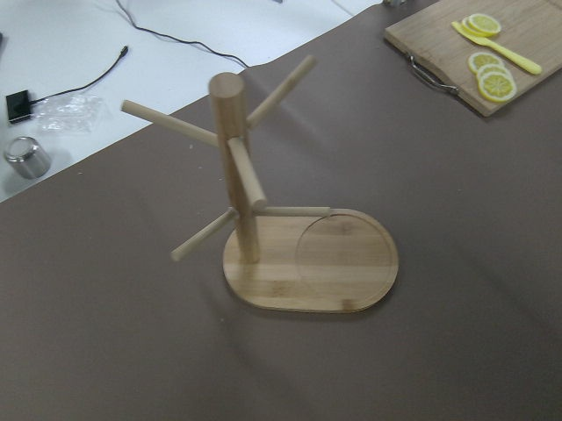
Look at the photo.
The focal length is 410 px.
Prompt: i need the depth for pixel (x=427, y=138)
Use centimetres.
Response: About 61.8 cm.

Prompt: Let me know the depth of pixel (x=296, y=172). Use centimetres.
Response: About 58.7 cm.

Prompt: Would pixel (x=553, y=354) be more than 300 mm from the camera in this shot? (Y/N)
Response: Y.

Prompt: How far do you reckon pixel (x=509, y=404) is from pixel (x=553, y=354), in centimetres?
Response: About 8.2 cm.

